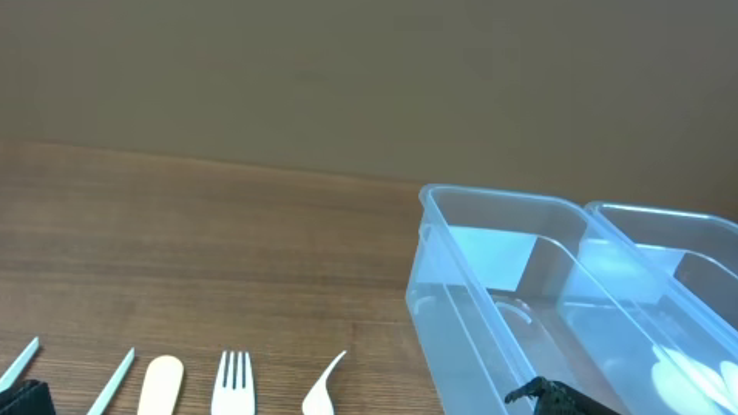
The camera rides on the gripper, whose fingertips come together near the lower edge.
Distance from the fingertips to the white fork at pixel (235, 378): 23.7 centimeters.
